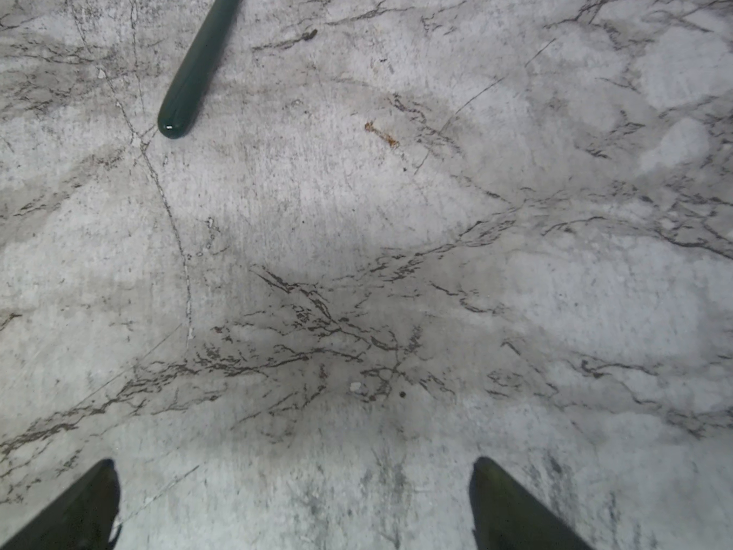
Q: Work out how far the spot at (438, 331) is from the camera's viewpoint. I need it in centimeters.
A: 16.7 centimeters
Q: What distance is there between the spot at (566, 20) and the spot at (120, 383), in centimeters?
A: 27.8 centimeters
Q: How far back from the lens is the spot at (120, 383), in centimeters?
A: 13.7 centimeters
